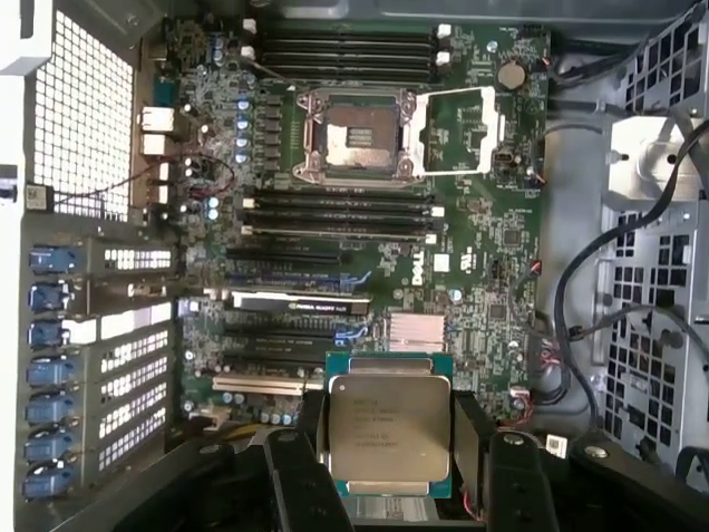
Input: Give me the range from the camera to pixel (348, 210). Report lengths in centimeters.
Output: 34.3 cm
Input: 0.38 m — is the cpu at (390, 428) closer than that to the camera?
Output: yes
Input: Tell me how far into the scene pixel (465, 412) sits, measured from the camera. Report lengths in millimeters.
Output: 139 mm
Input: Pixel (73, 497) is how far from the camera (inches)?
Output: 9.7 in
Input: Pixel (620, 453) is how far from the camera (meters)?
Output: 0.107 m
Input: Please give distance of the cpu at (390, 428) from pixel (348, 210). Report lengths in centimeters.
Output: 21.5 cm
